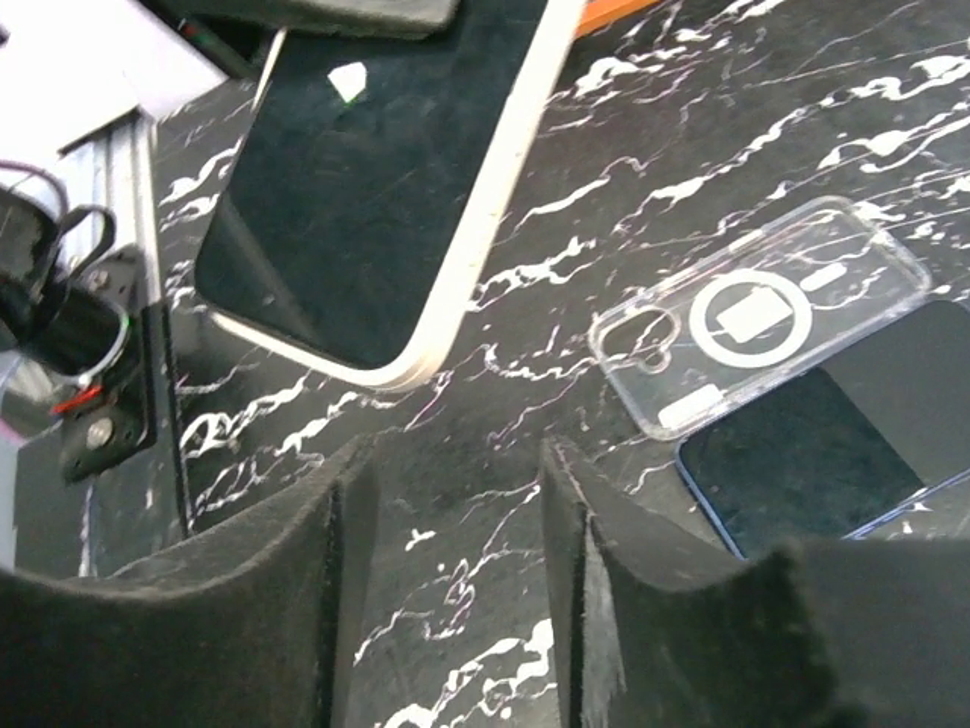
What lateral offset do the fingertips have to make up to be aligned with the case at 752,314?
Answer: Right 0.140 metres
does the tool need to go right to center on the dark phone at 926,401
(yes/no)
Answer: Yes
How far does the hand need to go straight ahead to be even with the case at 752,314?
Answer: Approximately 0.148 metres
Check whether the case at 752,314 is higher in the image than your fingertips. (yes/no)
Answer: Yes
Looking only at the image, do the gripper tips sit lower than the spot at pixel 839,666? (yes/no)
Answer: No
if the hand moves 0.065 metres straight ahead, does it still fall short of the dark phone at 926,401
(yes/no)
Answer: Yes
